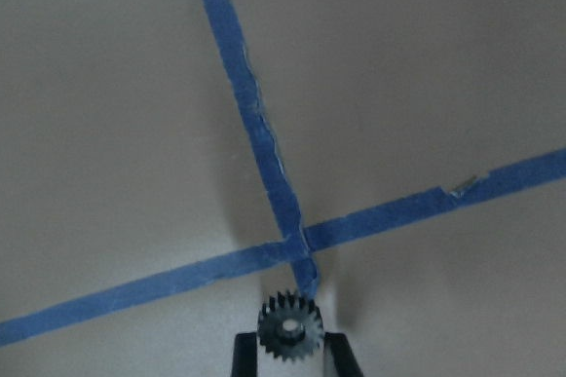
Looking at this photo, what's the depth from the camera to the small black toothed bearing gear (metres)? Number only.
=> 0.163
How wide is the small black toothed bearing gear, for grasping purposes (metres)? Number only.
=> 0.023
